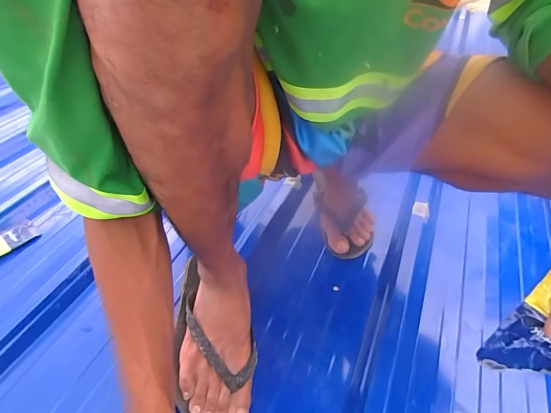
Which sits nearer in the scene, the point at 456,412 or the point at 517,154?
the point at 517,154

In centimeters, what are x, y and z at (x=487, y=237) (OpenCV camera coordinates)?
(37.7, 5.4, 65.2)

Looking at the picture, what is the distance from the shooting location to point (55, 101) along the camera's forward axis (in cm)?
21.0

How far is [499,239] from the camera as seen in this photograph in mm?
649

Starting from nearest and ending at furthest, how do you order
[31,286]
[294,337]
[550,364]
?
[550,364] < [294,337] < [31,286]

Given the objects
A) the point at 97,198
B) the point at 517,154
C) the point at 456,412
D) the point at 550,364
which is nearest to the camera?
the point at 550,364

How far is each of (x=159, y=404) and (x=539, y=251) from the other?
25.11 inches

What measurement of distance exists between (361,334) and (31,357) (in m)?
0.475

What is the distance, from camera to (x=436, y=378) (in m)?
0.475

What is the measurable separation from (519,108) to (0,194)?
0.935 m

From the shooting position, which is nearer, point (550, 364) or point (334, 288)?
point (550, 364)

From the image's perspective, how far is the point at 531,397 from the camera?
1.488 ft

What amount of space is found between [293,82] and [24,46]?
7.66 inches

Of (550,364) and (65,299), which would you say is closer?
(550,364)

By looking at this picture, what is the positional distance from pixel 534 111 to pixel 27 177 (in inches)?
37.22

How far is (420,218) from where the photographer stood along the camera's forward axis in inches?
25.83

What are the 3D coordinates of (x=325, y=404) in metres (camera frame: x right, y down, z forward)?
(0.062, 0.248, 0.453)

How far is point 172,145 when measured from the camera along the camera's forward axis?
21.2 cm

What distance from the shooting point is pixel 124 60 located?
17.0cm

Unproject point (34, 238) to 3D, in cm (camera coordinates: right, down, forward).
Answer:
(-45.5, 6.0, 67.2)

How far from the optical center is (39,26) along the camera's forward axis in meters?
0.191

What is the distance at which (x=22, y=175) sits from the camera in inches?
32.75

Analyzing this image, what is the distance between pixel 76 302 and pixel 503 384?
0.619m
